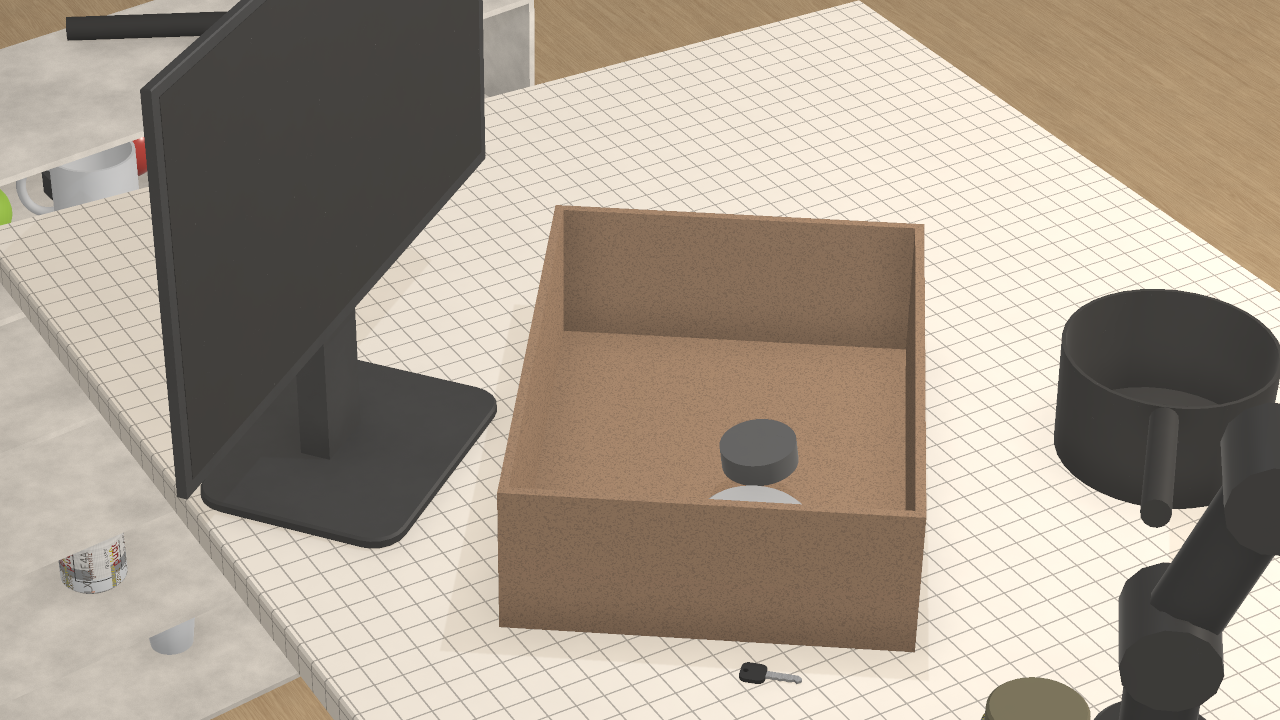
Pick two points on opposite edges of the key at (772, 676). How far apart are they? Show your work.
Real size ≈ 4.4 cm
Edge pixels: (740, 671), (801, 681)
Size in pixels = √((801 − 740)² + (681 − 671)²) = 62 px
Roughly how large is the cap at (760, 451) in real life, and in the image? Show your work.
Real size ≈ 5.7 cm
Edge pixels: (721, 456), (797, 448)
Size in pixels = √((797 − 721)² + (456 − 448)²) = 76 px
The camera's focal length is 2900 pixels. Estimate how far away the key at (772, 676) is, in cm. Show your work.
Depth = focal length × real size / size in pixels = 2900 × 4.4 / 62 = 205.8 cm
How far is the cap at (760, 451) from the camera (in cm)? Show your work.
Depth = focal length × real size / size in pixels = 2900 × 5.7 / 76 = 217.5 cm
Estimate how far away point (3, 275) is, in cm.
251.2
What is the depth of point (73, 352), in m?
2.388
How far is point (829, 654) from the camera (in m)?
2.074
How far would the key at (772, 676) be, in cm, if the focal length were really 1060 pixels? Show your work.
Depth = focal length × real size / size in pixels = 1060 × 4.4 / 62 = 75.2 cm
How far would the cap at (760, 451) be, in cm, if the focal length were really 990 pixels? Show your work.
Depth = focal length × real size / size in pixels = 990 × 5.7 / 76 = 74.2 cm
